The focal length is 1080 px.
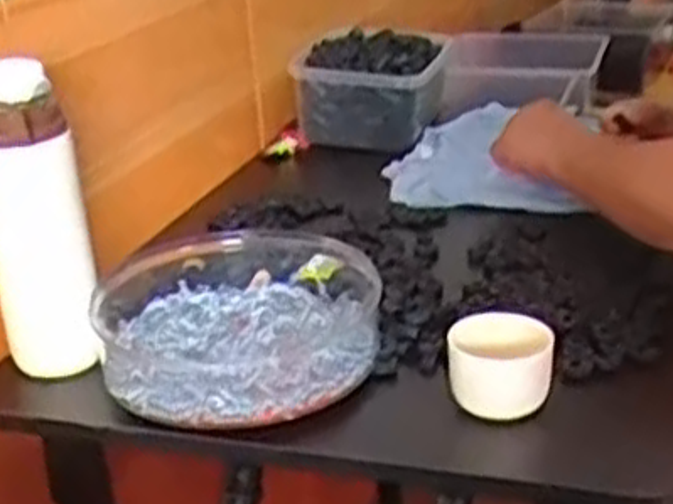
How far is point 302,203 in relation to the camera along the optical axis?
1084 millimetres

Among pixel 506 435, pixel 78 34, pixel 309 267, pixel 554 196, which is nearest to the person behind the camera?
pixel 506 435

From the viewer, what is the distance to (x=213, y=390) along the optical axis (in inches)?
27.93

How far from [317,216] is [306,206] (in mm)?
15

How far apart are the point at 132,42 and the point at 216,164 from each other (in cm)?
16.9

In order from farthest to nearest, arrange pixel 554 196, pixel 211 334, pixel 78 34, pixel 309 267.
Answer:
pixel 78 34 > pixel 554 196 > pixel 309 267 > pixel 211 334

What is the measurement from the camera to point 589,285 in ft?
2.885

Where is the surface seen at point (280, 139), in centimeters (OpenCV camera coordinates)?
(-6.6, -13.4, 129.2)

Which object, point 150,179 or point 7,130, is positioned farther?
point 150,179

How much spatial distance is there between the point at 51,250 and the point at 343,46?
62.7 cm

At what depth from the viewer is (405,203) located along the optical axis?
107.6 centimetres

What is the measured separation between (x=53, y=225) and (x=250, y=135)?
0.552 metres

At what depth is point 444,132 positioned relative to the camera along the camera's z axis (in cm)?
128.9

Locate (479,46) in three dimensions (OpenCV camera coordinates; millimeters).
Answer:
(298, -428, 2248)

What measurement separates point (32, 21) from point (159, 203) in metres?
0.253

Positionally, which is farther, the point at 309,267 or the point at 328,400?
the point at 309,267

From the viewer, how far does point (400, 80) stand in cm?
121.7

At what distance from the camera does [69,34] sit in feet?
4.050

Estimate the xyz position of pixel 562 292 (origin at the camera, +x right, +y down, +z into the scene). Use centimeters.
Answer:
(18.2, 3.3, 86.7)

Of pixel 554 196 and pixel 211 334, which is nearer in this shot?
pixel 211 334

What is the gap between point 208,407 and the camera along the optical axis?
69.9cm

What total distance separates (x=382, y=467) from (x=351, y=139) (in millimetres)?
626

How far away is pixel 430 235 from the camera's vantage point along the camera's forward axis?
99.5 centimetres
